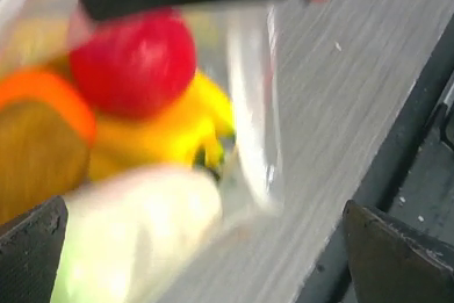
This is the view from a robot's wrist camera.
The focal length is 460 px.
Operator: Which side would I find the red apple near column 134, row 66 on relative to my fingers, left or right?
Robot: Left
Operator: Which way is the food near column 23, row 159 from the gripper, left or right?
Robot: Left
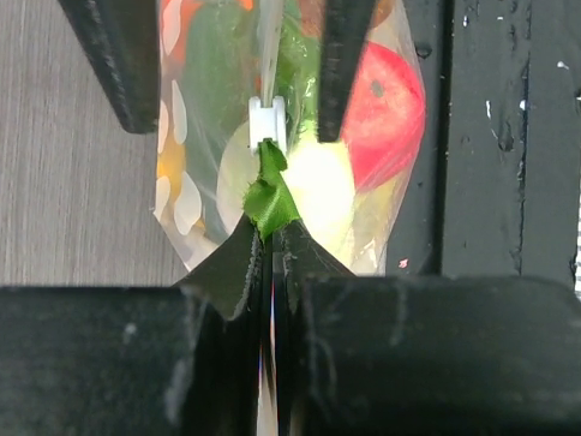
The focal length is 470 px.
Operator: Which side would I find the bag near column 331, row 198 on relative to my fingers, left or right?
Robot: Right
